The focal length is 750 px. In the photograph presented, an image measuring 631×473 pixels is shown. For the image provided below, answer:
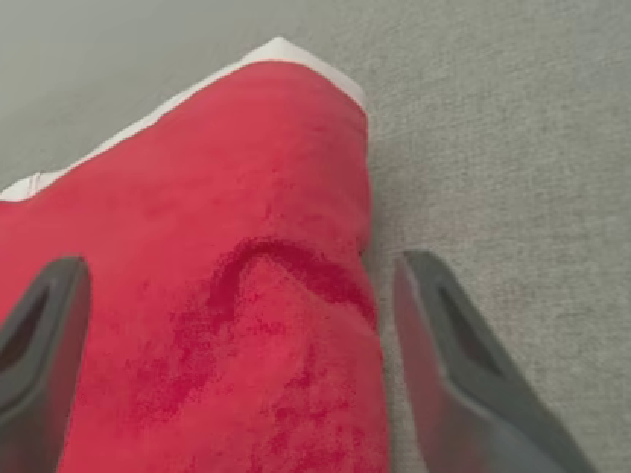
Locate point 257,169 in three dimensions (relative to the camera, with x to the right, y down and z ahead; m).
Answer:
(-0.014, -0.015, 0.169)

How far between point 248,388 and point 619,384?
0.231ft

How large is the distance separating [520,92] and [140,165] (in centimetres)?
11.0

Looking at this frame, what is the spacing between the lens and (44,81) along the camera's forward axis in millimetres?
799

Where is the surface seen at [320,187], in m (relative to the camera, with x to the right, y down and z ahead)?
(0.001, -0.011, 0.171)

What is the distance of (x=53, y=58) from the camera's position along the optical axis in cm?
77.7

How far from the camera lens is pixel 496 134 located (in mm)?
211

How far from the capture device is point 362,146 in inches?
7.61

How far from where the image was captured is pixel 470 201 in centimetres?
19.8

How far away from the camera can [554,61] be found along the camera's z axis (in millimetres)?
222

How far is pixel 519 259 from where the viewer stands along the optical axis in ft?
0.58

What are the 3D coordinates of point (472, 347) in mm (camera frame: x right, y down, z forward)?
(19, 13, 94)

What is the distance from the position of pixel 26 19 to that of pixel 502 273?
703 mm

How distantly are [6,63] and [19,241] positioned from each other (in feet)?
2.25

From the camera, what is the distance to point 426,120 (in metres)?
0.23

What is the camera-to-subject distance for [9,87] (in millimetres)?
817
